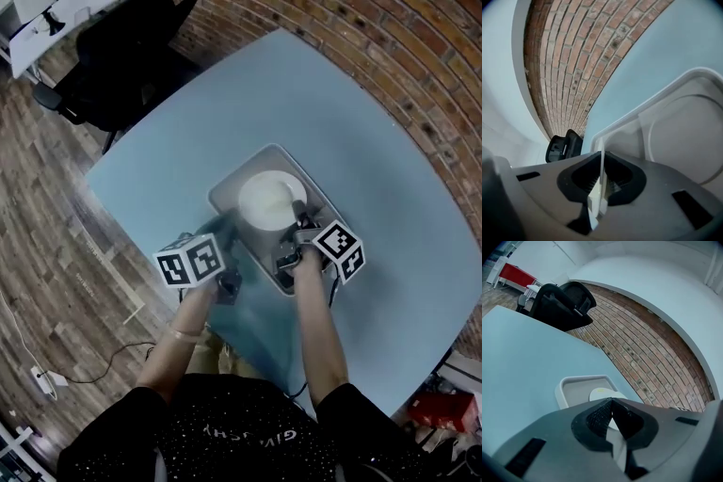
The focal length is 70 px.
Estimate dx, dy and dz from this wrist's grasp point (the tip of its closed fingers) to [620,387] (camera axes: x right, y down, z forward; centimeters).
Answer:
(8.8, 11.1, 31.1)

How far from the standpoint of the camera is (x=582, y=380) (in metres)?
0.20

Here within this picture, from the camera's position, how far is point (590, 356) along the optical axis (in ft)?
1.40

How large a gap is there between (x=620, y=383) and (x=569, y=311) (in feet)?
2.00

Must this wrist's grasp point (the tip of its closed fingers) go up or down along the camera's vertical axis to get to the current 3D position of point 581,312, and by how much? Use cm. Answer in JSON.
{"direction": "up", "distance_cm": 39.9}

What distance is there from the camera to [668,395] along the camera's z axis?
458 mm

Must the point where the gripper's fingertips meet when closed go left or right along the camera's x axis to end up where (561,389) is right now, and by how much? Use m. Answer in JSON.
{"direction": "left", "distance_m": 0.101}

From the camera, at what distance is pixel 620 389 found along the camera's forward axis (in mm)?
397

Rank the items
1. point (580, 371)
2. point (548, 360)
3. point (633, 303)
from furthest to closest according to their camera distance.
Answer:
point (633, 303) → point (580, 371) → point (548, 360)

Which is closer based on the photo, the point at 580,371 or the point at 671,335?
the point at 580,371

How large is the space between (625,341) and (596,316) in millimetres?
591

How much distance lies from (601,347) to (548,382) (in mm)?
709

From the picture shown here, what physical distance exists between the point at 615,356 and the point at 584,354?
1.353 ft

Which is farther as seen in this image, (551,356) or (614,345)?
(614,345)

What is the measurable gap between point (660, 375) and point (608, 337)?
2.204ft

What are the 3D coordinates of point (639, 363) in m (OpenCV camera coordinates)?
(0.348, 0.020, 0.614)

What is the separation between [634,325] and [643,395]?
729mm

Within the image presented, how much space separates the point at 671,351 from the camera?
0.48 metres

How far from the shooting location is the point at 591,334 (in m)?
0.89

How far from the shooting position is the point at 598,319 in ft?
2.87

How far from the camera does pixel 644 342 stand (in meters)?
0.61

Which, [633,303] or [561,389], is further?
[633,303]

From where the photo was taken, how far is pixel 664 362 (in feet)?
1.67

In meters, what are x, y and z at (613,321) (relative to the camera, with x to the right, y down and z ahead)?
(0.123, -0.485, 0.778)

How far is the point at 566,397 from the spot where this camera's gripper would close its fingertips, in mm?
103

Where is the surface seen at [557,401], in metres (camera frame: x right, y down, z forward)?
(-0.093, 0.079, 0.123)

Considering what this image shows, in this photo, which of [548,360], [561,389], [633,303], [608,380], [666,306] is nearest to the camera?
[561,389]
